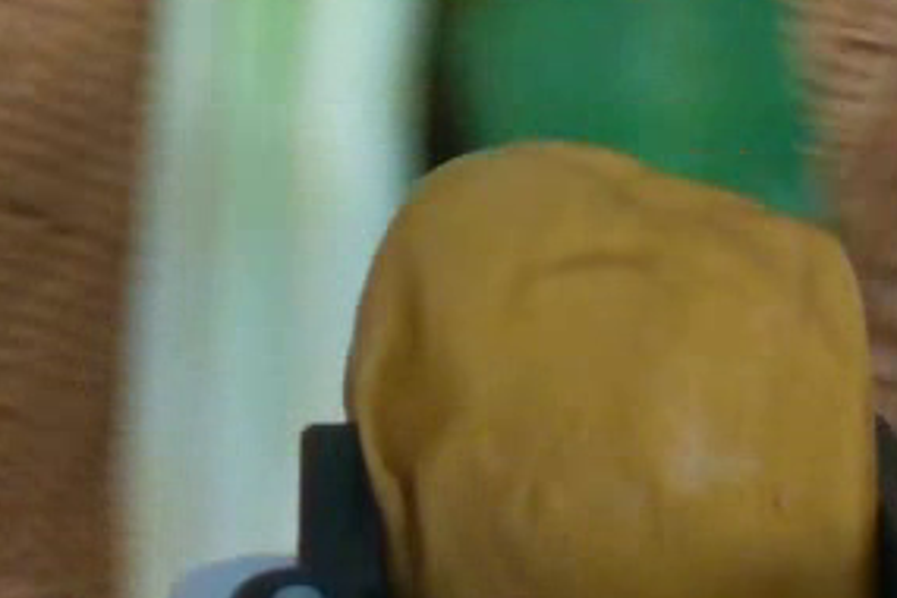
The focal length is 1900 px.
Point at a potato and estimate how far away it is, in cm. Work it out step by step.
Location: (612, 382)
Edge pixels: (372, 478), (873, 478)
Apparent size = 873 - 372 = 501 px
Real size ≈ 4.3 cm
Depth = focal length × real size / apparent size = 1900 × 4.3 / 501 = 16.3 cm
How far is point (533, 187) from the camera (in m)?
0.181
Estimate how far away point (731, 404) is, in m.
0.162
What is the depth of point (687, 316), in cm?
16.6
